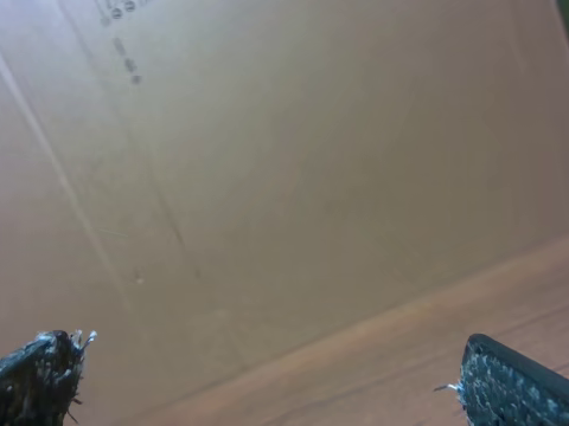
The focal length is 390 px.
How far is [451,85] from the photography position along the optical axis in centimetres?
59.5

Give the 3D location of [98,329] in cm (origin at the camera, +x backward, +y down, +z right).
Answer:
(-66.2, 20.4, -32.4)

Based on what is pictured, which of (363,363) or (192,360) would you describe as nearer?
(363,363)

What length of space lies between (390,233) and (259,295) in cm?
24.0

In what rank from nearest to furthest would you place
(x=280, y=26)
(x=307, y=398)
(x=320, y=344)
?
(x=307, y=398)
(x=280, y=26)
(x=320, y=344)

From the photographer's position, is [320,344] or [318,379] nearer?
[318,379]

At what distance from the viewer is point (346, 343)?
0.60 meters

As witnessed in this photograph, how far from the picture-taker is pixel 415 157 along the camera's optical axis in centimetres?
61.2

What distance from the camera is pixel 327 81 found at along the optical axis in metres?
0.59

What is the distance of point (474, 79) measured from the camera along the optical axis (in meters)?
0.59

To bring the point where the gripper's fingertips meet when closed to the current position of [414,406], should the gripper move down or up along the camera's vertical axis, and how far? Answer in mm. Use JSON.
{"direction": "down", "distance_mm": 176}

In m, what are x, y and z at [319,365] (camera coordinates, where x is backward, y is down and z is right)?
(-0.581, 0.230, 0.052)

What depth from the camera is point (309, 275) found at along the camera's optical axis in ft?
2.10

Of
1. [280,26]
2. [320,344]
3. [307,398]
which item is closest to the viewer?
[307,398]

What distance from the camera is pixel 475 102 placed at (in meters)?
0.60

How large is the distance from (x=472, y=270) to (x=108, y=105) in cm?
64.9

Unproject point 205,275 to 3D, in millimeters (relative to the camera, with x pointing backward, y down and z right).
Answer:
(-646, 105, -133)

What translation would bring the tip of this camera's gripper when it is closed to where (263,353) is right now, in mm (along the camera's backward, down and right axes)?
(-566, 207, -34)

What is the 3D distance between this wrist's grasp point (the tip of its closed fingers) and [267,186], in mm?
533

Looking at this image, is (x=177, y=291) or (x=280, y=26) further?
(x=177, y=291)

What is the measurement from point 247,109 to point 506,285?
0.47 m

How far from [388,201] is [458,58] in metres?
0.24

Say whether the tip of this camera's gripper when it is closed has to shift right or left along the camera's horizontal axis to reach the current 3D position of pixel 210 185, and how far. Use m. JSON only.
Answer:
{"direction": "left", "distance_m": 0.118}

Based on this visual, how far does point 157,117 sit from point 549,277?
2.033ft

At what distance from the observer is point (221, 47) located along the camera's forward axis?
0.59 metres

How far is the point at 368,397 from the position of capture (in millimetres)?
465

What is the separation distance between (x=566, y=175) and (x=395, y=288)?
32.3 centimetres
